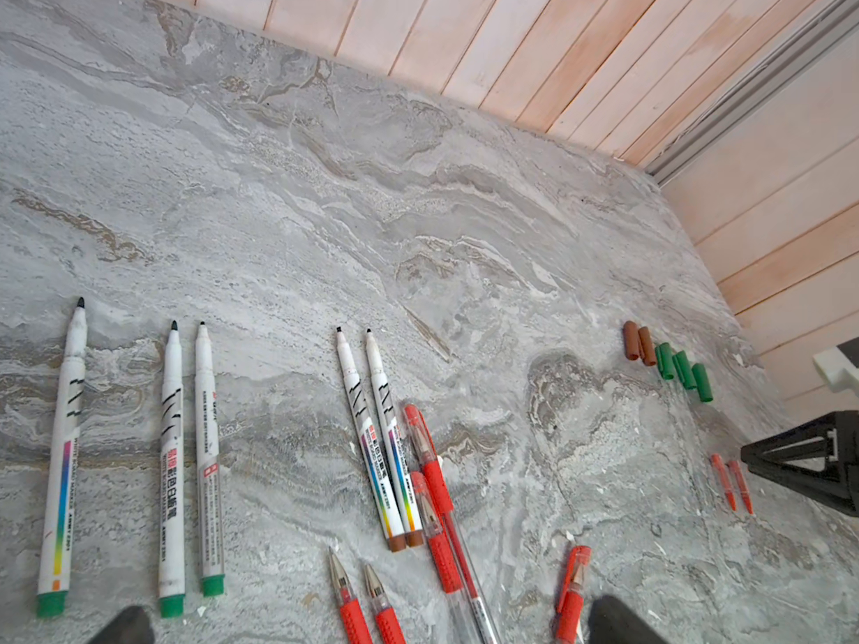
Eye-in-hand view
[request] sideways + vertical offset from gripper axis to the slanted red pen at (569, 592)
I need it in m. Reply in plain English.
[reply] In the end effector's frame, pointing the fingers straight at the slanted red pen at (569, 592) calls for a shift of 0.126 metres to the right and 0.174 metres down.
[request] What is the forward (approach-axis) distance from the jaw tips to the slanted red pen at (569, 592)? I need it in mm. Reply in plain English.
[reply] For the fingertips to be even with the slanted red pen at (569, 592), the arm must advance 140 millimetres.
